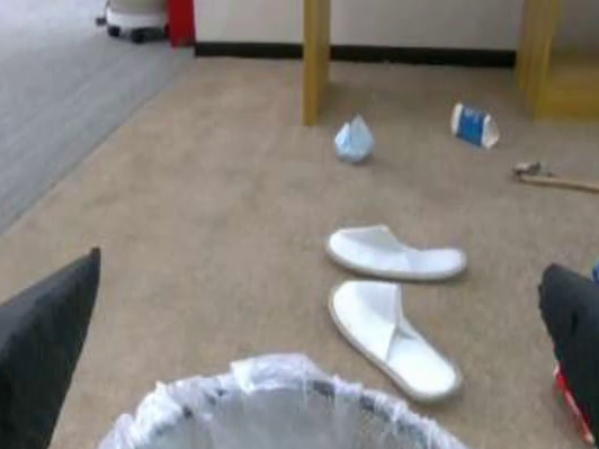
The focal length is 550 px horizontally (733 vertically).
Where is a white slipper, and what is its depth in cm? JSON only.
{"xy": [366, 308], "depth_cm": 85.3}
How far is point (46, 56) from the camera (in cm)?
227.5
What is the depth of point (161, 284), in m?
0.99
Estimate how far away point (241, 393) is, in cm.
37.5
